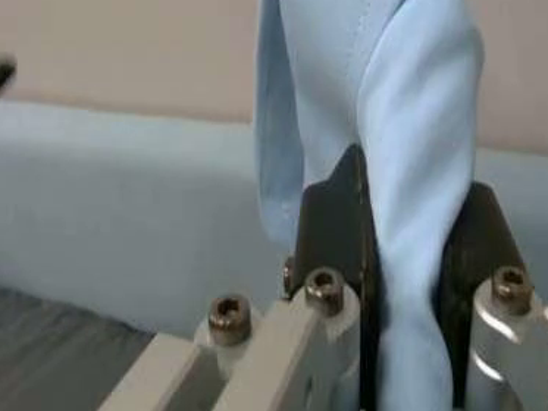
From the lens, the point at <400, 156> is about 11.0cm away.
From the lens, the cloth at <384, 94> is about 11.6cm away.
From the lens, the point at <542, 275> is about 62.5cm away.
